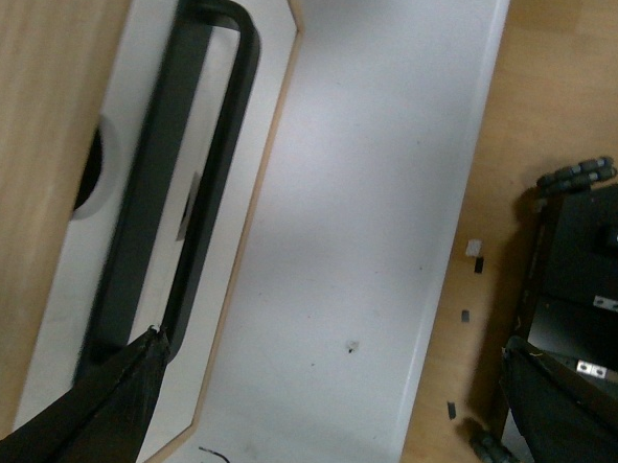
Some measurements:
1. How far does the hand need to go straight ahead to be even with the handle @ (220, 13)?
Around 12.7 centimetres
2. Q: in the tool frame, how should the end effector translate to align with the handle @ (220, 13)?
3.9 centimetres left, 6.6 centimetres up
